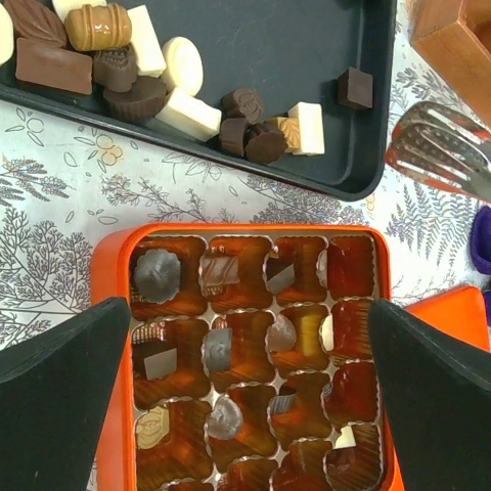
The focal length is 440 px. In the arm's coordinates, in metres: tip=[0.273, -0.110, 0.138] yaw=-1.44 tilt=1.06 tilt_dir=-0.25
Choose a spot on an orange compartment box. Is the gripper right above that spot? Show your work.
Orange compartment box: pixel (251, 460)
Where the gripper would land: (139, 295)
Offset right in the image ≈ 0.060 m
Offset up in the image ≈ -0.095 m
Image right, in the arm's axes = (cos(yaw), sin(yaw)) = (cos(-1.44), sin(-1.44)) = (0.130, -0.991)
Image up, in the arm's axes = (-sin(yaw), cos(yaw)) = (0.991, 0.130)
Move = offset right × image right + offset up × image up = 0.060 × (0.130, -0.991) + (-0.095) × (0.991, 0.130) = (-0.086, -0.072) m
New position = tip + move = (0.273, -0.110) + (-0.086, -0.072) = (0.187, -0.182) m
Length of the move = √((-0.086)² + (-0.072)²) = 0.112 m
Lined up (within 0.02 m)? 0.112 ≥ 0.02, so no
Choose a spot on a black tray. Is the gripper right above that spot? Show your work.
Black tray: pixel (278, 45)
Where the gripper would land: (139, 295)
Offset right in the image ≈ 0.106 m
Offset up in the image ≈ 0.183 m
Image right, in the arm's axes = (cos(yaw), sin(yaw)) = (cos(-1.44), sin(-1.44)) = (0.130, -0.991)
Image up, in the arm's axes = (-sin(yaw), cos(yaw)) = (0.991, 0.130)
Move = offset right × image right + offset up × image up = 0.106 × (0.130, -0.991) + 0.183 × (0.991, 0.130) = (0.195, -0.081) m
New position = tip + move = (0.273, -0.110) + (0.195, -0.081) = (0.468, -0.191) m
Length of the move = √(0.195² + (-0.081)²) = 0.211 m
Lined up (within 0.02 m)? 0.211 ≥ 0.02, so no
